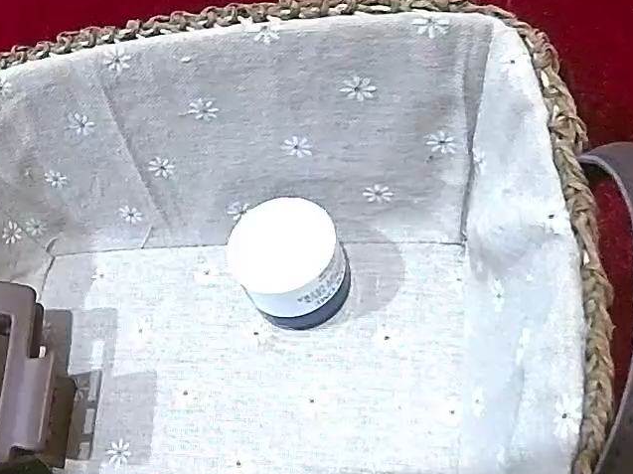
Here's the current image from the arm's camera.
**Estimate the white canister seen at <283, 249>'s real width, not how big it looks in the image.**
~0.034 metres

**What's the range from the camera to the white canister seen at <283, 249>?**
~0.237 metres

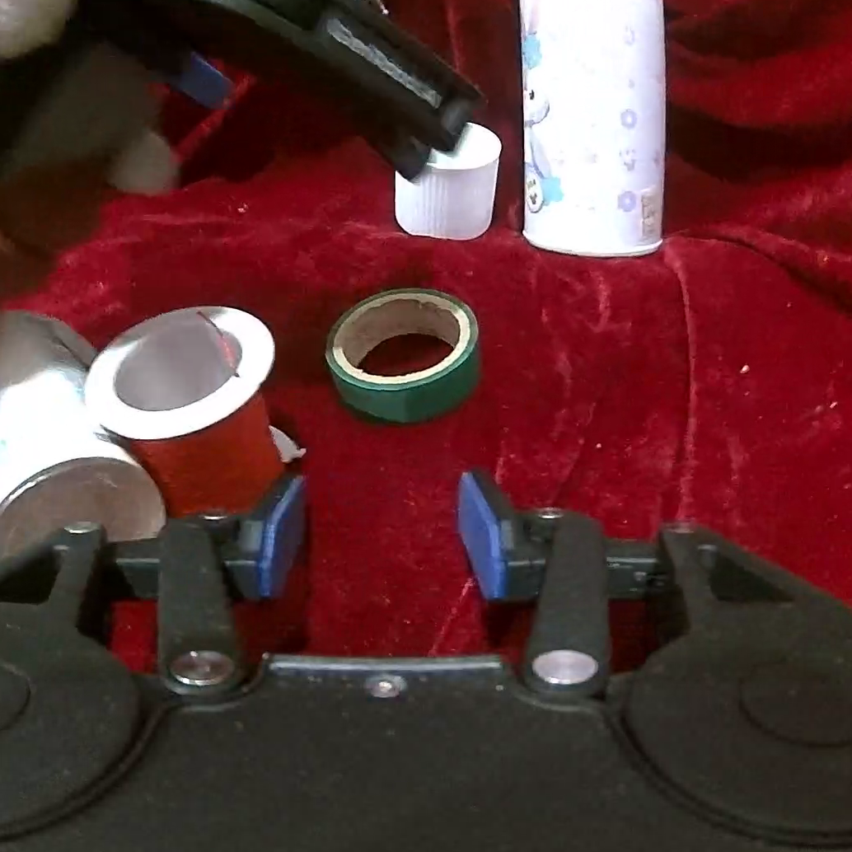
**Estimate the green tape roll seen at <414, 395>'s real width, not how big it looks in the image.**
~0.048 metres

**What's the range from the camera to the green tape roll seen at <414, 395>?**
~0.181 metres

